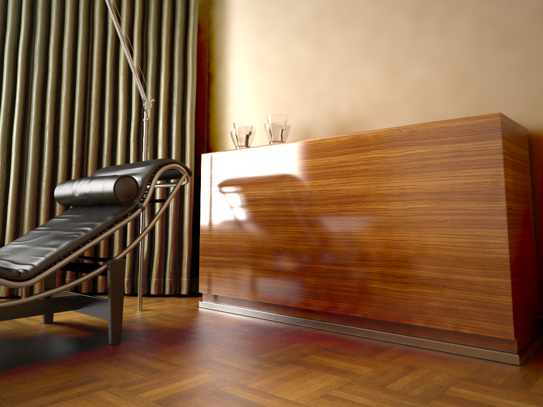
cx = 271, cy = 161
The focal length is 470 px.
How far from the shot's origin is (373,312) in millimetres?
1988

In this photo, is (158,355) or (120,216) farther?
(120,216)

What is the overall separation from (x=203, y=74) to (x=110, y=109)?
2.38ft

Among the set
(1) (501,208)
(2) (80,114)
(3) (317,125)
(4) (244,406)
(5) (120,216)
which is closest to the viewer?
(4) (244,406)

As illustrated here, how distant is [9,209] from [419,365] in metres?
2.66

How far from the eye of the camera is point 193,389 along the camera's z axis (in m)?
1.40

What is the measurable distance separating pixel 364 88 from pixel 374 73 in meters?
0.09

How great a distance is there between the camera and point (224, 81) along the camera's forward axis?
3.40m

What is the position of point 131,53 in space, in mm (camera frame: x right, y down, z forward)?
(-1006, -779, 3372)

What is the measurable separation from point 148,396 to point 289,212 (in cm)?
116

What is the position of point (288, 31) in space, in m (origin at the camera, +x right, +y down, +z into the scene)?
(0.11, -0.84, 3.04)

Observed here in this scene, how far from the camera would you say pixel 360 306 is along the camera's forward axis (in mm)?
2028

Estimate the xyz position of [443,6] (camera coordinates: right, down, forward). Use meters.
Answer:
(0.87, -0.79, 2.37)

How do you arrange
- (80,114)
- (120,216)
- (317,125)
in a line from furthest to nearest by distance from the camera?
(80,114), (317,125), (120,216)

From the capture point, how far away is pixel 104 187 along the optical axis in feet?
6.71

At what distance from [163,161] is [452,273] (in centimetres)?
134

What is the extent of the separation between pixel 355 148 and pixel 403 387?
1023 mm

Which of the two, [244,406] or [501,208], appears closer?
[244,406]

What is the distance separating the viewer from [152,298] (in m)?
3.02

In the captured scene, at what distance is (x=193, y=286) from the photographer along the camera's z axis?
10.9 ft

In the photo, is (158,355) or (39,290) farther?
(39,290)

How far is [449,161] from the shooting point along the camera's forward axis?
184 centimetres

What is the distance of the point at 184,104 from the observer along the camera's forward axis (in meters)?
3.35
